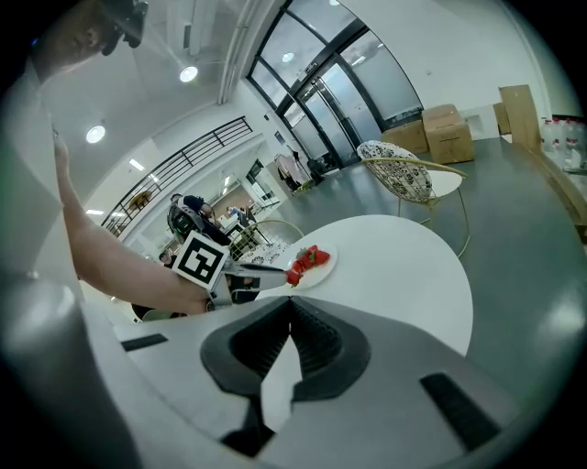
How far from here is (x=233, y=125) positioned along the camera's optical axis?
3.67 m

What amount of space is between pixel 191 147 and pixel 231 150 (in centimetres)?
125.0

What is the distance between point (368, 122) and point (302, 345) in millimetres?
3556

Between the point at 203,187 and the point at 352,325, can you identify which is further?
the point at 203,187

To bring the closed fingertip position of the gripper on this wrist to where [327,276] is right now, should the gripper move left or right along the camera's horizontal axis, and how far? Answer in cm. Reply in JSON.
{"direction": "right", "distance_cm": 10.1}

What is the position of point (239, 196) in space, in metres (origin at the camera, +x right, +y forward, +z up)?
(-1.987, 4.822, 1.395)

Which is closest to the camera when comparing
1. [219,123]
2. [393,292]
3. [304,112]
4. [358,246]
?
[393,292]

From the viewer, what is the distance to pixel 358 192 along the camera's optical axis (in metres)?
2.18

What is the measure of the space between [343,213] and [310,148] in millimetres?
2823

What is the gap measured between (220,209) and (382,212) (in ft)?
15.49

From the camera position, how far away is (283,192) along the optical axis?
4540mm

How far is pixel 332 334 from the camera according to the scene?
0.06m

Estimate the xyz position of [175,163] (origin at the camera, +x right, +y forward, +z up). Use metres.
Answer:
(-3.411, 3.031, 2.049)

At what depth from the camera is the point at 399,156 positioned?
38.9 centimetres

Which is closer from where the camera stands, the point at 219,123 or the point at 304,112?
the point at 304,112

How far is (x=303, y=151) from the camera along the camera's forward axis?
380.8cm

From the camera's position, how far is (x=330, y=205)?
2.42 meters

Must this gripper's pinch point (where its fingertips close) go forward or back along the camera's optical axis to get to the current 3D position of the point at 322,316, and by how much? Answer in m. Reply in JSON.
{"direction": "back", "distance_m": 0.033}

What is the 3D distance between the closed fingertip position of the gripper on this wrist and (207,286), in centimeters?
14.1

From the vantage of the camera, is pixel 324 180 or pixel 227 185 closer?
pixel 324 180

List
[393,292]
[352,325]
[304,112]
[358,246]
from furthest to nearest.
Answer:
[304,112]
[358,246]
[393,292]
[352,325]

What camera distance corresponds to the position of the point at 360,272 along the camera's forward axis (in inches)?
12.29

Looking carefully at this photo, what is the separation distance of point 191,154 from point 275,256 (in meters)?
4.46

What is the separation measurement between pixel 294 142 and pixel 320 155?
85.4cm

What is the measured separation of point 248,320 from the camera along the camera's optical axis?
2.71 inches

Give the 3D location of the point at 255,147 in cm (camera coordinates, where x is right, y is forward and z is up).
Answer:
(-125.6, 402.9, 283.1)

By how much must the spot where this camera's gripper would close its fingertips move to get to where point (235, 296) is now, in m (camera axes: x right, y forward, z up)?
(-0.094, 0.111, -0.054)
